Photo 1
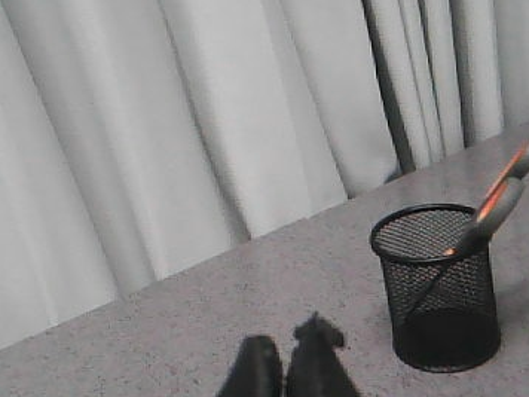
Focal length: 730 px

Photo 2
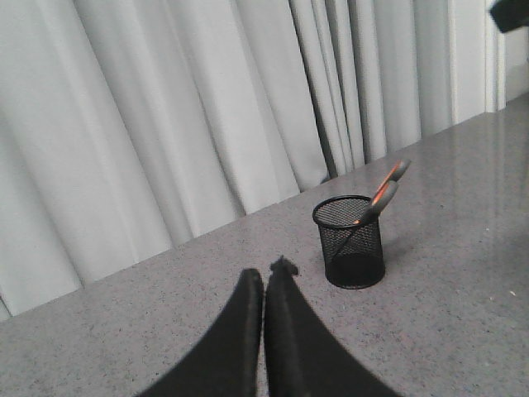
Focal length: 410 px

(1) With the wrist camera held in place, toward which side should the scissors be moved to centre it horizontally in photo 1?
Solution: Left.
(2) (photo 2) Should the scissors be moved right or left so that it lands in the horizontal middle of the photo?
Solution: Left.
